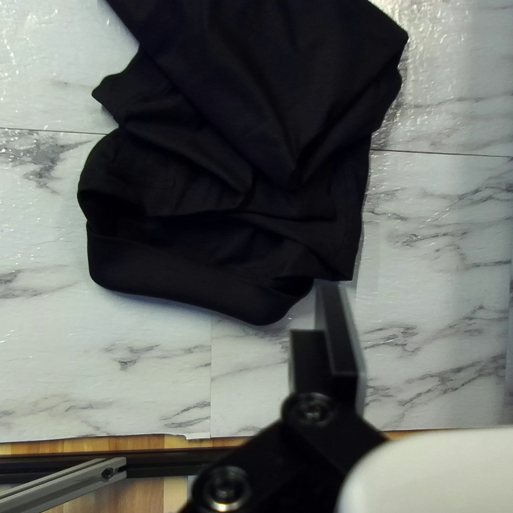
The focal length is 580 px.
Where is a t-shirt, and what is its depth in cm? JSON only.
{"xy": [246, 142], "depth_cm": 49.6}
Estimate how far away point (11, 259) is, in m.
0.50
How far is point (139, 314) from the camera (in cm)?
52.1
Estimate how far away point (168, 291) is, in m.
0.50
